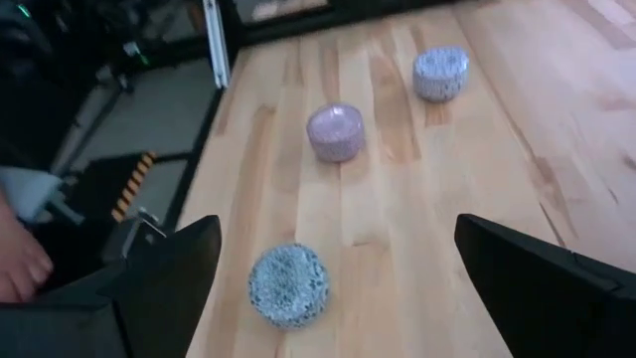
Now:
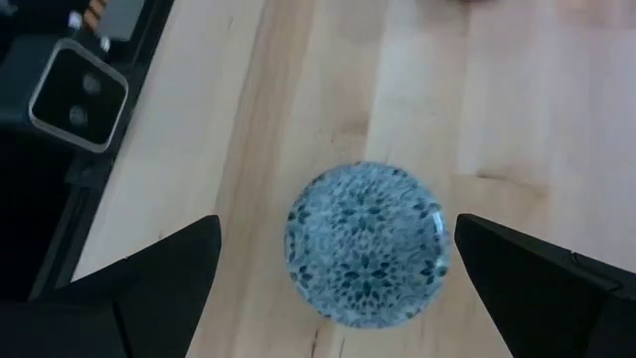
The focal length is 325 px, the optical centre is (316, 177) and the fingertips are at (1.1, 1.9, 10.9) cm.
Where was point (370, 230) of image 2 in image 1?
[285, 272]
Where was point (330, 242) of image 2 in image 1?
[268, 282]
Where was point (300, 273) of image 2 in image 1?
[255, 299]
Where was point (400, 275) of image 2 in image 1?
[299, 288]
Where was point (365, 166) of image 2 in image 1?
[283, 245]
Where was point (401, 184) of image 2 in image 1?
[299, 250]
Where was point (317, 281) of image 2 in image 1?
[263, 301]
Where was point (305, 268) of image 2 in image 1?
[257, 296]
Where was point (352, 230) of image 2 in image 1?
[277, 274]
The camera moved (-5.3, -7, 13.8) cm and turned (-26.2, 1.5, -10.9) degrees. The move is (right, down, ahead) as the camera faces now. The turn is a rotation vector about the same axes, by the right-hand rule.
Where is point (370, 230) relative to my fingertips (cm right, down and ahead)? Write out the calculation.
Match in image 1: (285, 272)
Lens distortion: small
Without the rotation = (285, 272) rotated by (26.2, -1.5, 10.9) degrees = (274, 113)
Disparity in y = 113 - 230 = -117 px
Pixels from centre = 113 - 177 = -64 px
Depth = (focal length * move down - pixels from centre * move ahead) / disparity = (325 * (-7) - (-64) * 13.8) / (-117) = (-2275 - (-883.2)) / (-117) = -1391.8 / (-117) = 11.9 cm
Right of the camera = (x - centre x) * depth / focal length = (370 - 316) * 11.9 / 325 = 2.0 cm
Down from the camera = (y - centre y) * depth / focal length = (230 - 177) * 11.9 / 325 = 1.9 cm
Offset = (right, down, depth) - fingertips = (2.0, 1.9, 11.9) - (1.1, 1.9, 10.9) = (0.9, 0.0, 1.0) cm
Would closing now pinch that exact spot? maybe
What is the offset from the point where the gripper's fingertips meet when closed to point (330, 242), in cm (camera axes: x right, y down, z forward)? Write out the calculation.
Match in image 1: (268, 282)
Lens distortion: small
Without the rotation = (268, 282) rotated by (26.2, -1.5, 10.9) degrees = (256, 119)
Disparity in y = 119 - 242 = -123 px
Pixels from centre = 119 - 177 = -58 px
Depth = (focal length * move down - pixels from centre * move ahead) / disparity = (325 * (-7) - (-58) * 13.8) / (-123) = (-2275 - (-800.4)) / (-123) = -1474.6 / (-123) = 12.0 cm
Right of the camera = (x - centre x) * depth / focal length = (330 - 316) * 12.0 / 325 = 0.5 cm
Down from the camera = (y - centre y) * depth / focal length = (242 - 177) * 12.0 / 325 = 2.4 cm
Offset = (right, down, depth) - fingertips = (0.5, 2.4, 12.0) - (1.1, 1.9, 10.9) = (-0.6, 0.5, 1.1) cm
Would closing now pinch that exact spot? maybe
